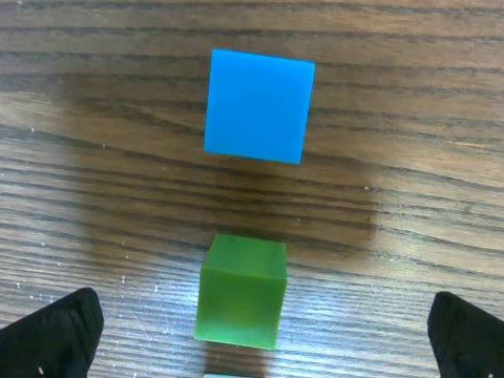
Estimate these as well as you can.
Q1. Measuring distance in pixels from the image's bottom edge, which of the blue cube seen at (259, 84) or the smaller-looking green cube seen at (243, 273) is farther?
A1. the blue cube

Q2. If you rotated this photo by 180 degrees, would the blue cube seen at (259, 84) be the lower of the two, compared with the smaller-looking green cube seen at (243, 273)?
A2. yes

